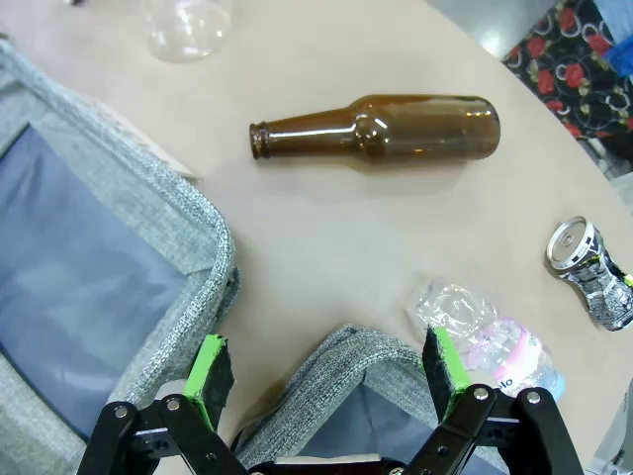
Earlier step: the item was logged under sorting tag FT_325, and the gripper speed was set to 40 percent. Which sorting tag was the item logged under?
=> Sorting tag FT_325.
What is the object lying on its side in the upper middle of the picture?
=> It is a brown glass bottle.
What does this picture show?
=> It shows a gripper above a beige table with grey fabric bins and some empty drink containers.
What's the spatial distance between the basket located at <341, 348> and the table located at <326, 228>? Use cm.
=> ~10.7 centimeters
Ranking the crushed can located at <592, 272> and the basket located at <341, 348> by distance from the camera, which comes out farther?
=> the crushed can
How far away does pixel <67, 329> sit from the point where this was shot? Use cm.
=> ~22.5 centimeters
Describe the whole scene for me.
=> A gripper with bright green pads on its fingers is held over a light beige table with two grey fabric bins on it. A brown glass bottle, a crumpled clear plastic bottle and a crushed can lie on the table. Part of a dark cloth with red flowers shows beyond the table's edge.
